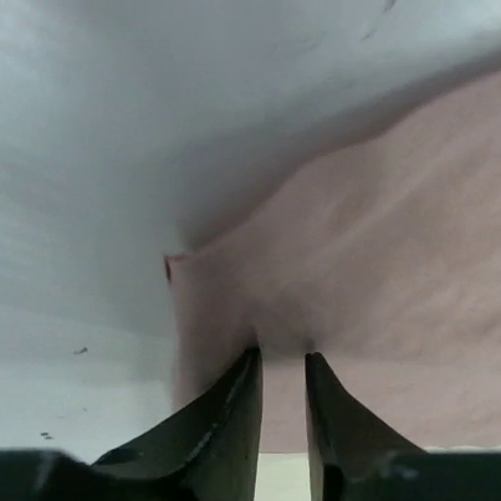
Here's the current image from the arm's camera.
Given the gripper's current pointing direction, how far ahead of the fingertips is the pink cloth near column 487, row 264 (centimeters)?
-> 1.7 cm
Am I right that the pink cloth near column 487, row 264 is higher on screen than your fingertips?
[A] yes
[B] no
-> [A]
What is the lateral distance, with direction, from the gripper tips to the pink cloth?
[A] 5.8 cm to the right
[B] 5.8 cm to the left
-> [A]
